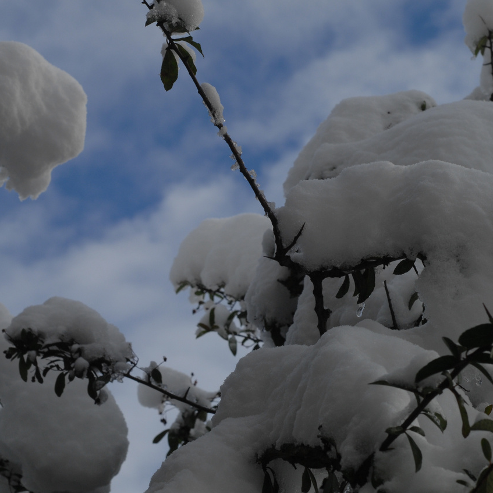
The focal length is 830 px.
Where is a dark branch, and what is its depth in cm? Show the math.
Location: (170, 393)
Endpoints: (123, 373), (213, 412)
Size in the image = √((213 − 123)² + (412 − 373)²) = 98 px
Physical size ≈ 9.6 cm
Depth = focal length × physical size / size in the image = 830 × 9.6 / 98 = 81.3 cm
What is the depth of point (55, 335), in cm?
88.8
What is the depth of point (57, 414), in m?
1.047
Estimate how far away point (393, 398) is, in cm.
47.2
